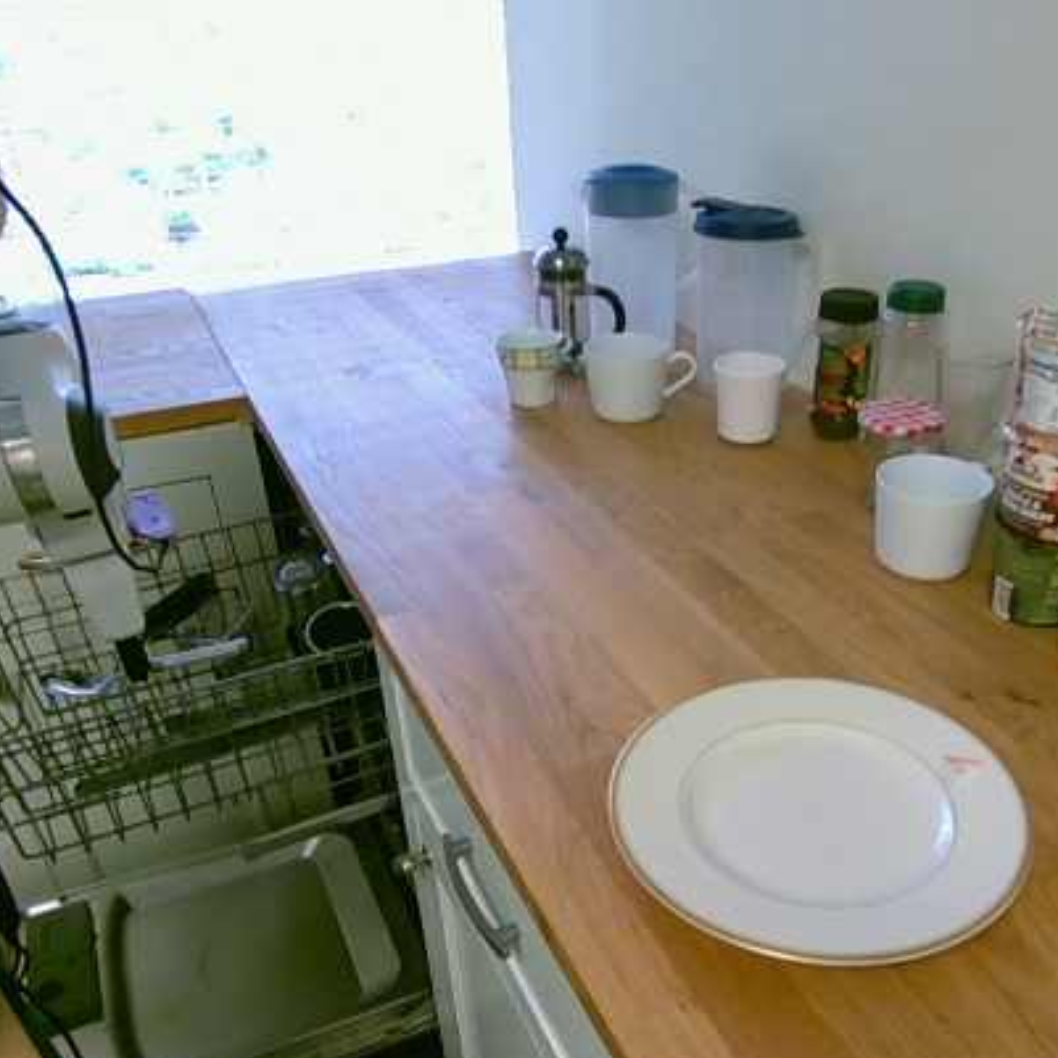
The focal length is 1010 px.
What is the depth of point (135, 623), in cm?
89.6
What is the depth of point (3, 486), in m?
0.760
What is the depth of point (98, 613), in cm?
87.5
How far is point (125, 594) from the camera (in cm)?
88.1
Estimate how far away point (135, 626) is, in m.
0.897
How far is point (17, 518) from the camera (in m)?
0.786
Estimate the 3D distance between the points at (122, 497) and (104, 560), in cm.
6.5
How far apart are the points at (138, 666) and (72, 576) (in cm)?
17.1
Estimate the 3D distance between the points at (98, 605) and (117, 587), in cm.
2.2
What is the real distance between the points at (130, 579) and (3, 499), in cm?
13.2
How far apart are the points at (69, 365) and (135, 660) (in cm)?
30.3
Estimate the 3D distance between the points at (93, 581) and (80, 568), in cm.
1.5
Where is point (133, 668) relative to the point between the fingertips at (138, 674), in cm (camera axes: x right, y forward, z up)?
0.3, -1.6, 0.6
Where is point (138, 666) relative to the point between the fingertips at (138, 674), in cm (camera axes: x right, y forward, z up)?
0.8, -1.5, 0.8
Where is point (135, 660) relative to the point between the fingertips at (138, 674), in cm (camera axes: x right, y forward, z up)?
0.8, -2.1, 1.4
